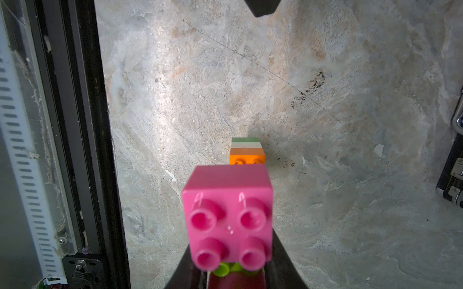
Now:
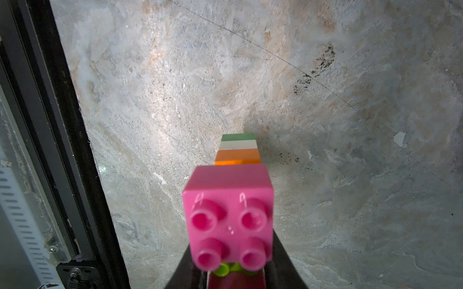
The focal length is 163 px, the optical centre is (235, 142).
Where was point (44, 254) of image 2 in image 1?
[53, 244]
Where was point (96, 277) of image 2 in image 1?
[99, 270]
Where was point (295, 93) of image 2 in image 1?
[292, 107]
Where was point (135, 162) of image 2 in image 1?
[150, 160]
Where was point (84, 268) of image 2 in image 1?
[90, 260]
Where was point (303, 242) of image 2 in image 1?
[297, 242]
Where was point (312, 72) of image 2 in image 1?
[307, 91]
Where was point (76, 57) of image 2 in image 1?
[112, 68]
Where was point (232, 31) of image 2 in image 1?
[243, 55]
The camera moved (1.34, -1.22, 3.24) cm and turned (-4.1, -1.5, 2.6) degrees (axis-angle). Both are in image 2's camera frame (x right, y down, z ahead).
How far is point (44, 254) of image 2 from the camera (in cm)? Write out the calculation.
In image 1: (53, 244)
Lens distortion: small, but non-square pixels can throw off triangulation
Depth ≈ 26.5 cm
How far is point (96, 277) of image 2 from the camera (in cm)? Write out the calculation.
In image 1: (99, 270)
Lens distortion: small, but non-square pixels can throw off triangulation
Depth ≈ 28.7 cm
